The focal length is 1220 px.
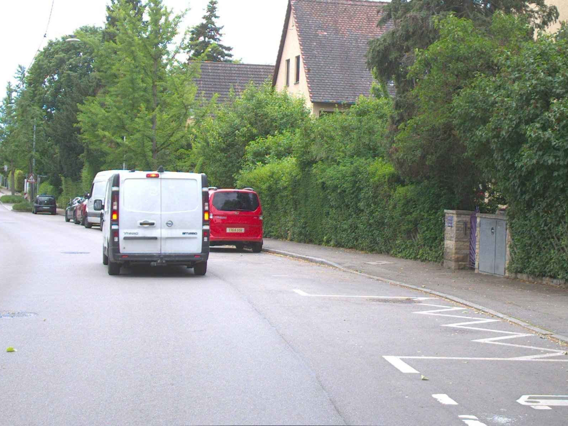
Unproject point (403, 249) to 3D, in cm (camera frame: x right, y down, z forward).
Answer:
(283, 86, 2885)

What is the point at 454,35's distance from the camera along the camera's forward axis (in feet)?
76.8

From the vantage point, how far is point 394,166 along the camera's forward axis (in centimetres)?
2910

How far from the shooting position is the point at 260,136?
4838 centimetres

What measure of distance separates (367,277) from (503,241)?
107 inches

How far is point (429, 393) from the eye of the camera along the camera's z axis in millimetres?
9907

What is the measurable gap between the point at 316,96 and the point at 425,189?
32053 millimetres

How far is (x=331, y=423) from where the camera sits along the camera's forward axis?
8500mm

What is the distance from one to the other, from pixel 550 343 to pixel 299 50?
49143 millimetres

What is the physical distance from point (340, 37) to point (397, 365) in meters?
48.7

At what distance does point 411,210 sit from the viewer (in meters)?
27.6

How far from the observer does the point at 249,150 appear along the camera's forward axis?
159ft

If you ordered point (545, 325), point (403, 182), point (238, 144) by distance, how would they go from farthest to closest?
point (238, 144) > point (403, 182) > point (545, 325)

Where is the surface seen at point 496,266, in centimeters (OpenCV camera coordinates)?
(410, 102, 2351)

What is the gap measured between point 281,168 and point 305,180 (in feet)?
8.95

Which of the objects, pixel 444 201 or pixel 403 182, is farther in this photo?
pixel 403 182

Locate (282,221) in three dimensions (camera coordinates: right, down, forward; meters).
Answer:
(-0.06, 0.29, 40.51)

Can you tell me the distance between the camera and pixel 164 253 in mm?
21738

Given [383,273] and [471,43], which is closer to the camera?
[471,43]

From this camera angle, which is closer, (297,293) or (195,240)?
(297,293)

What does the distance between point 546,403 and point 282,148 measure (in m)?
34.1

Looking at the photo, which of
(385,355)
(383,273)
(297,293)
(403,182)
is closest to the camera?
(385,355)

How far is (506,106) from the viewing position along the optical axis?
21.2 metres
